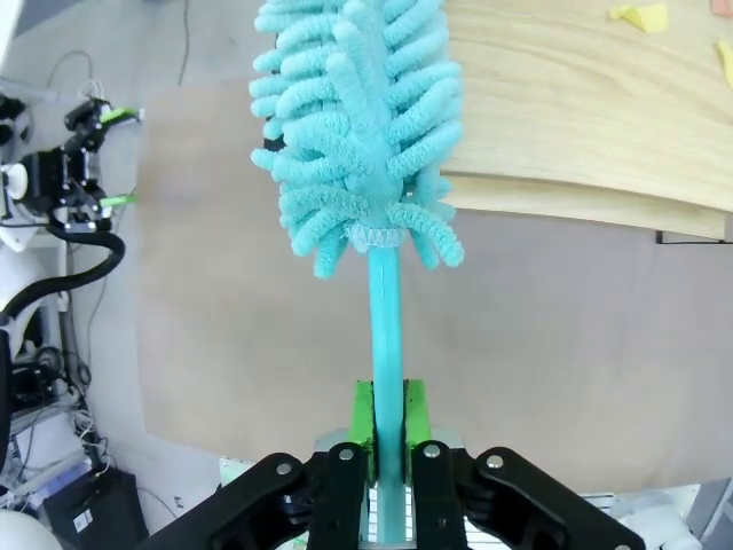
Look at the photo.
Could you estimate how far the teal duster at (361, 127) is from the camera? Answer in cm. 9.7
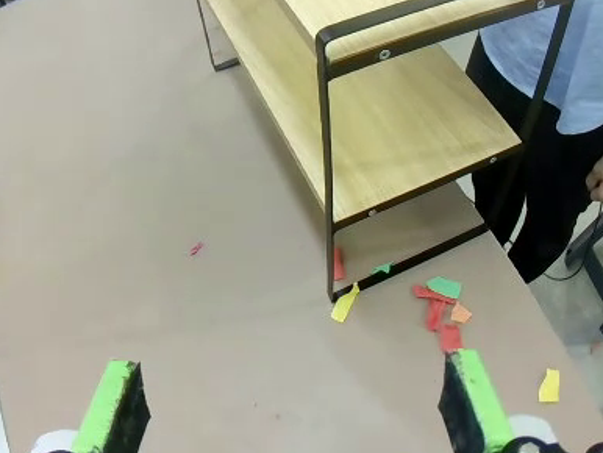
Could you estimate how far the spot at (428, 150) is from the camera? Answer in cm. 50.0
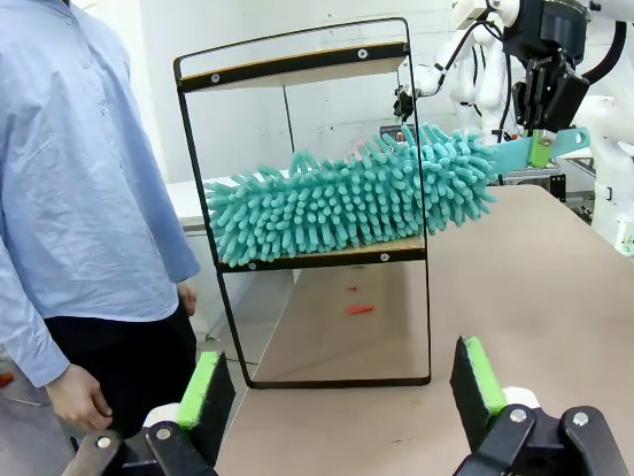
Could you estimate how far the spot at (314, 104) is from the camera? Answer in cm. 353.0
